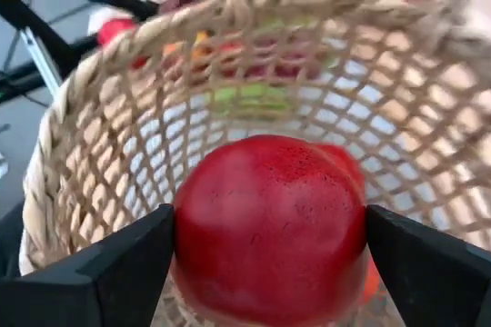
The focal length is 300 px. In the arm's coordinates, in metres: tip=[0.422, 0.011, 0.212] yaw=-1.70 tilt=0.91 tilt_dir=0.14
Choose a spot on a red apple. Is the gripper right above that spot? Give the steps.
Red apple: pixel (271, 226)
Spot straight below the gripper: (275, 214)
Error right in the image ≈ 0.002 m
Error up in the image ≈ -0.010 m
Image right, in the arm's axes = (cos(yaw), sin(yaw)) = (cos(-1.70), sin(-1.70)) = (-0.129, -0.992)
Image up, in the arm's axes = (-sin(yaw), cos(yaw)) = (0.992, -0.129)
Move = error right × image right + error up × image up = 0.002 × (-0.129, -0.992) + (-0.010) × (0.992, -0.129) = (-0.010, -0.001) m
Goal = tip + move = (0.422, 0.011) + (-0.010, -0.001) = (0.412, 0.010) m
Length of the move = √((-0.010)² + (-0.001)²) = 0.010 m
Lined up (within 0.02 m)? 0.010 < 0.02, so yes
